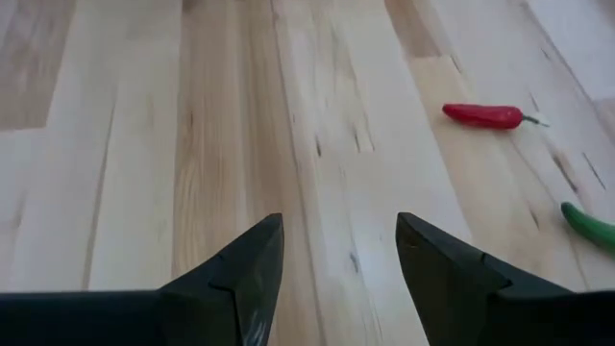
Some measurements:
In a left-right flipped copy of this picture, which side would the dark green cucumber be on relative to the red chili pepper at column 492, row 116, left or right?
left
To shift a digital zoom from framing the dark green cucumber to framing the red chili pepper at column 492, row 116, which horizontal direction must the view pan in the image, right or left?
left
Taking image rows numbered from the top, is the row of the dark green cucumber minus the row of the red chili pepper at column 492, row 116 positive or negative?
positive
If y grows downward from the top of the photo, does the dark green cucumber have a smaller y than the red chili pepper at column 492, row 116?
no
